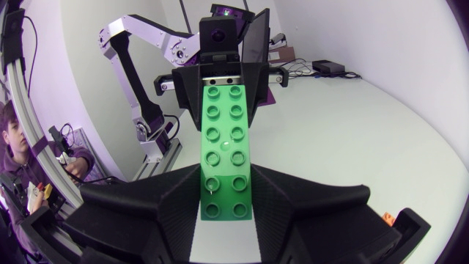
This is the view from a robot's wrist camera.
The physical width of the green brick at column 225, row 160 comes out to 3.2 cm.
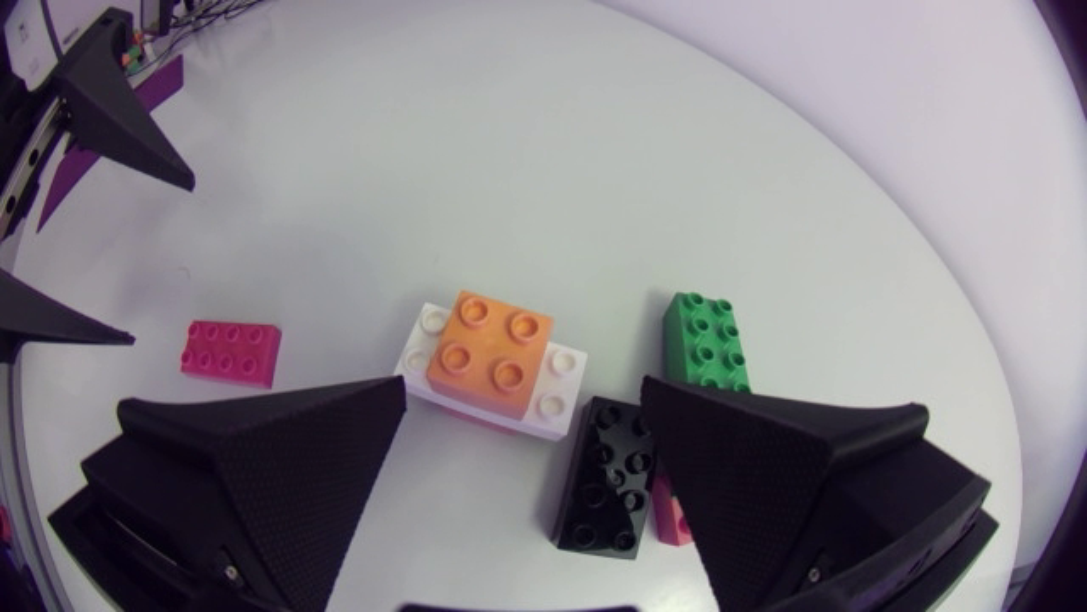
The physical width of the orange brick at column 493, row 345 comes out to 3.0 cm.
